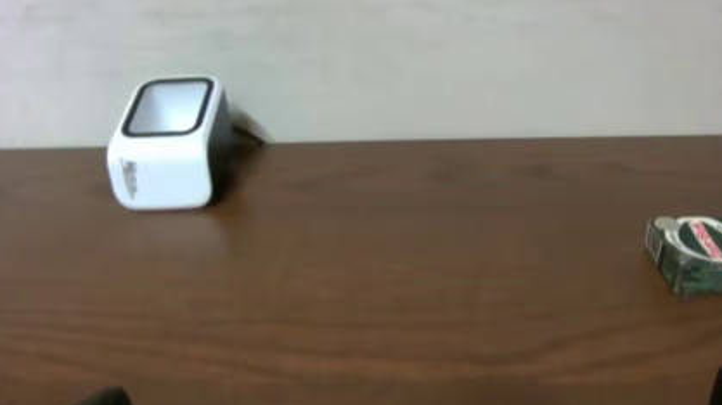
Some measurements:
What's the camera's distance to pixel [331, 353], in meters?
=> 0.344
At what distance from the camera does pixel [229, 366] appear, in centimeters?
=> 34.4
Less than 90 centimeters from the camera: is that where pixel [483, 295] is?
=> Yes.
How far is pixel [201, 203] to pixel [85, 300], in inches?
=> 5.3
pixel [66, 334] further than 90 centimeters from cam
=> No.
